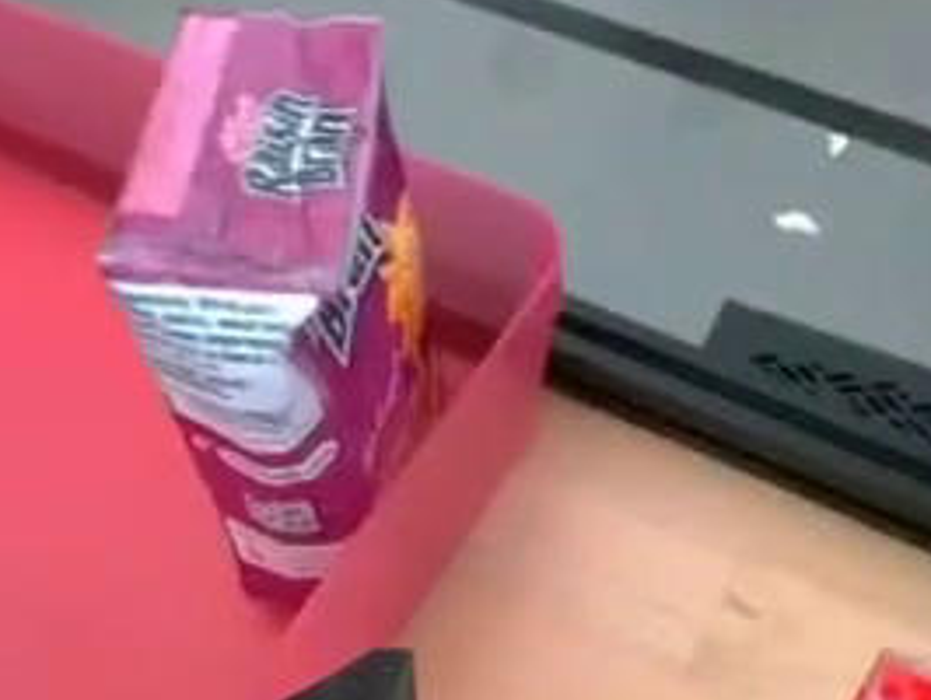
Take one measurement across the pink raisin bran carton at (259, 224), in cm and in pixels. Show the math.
Physical size ≈ 13.1 cm
Opposite edges: (252, 17), (273, 597)
Size in the image = √((273 - 252)² + (597 - 17)²) = 580 px
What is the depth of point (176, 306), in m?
0.19
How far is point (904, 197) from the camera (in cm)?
154.6
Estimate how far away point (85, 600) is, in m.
0.29
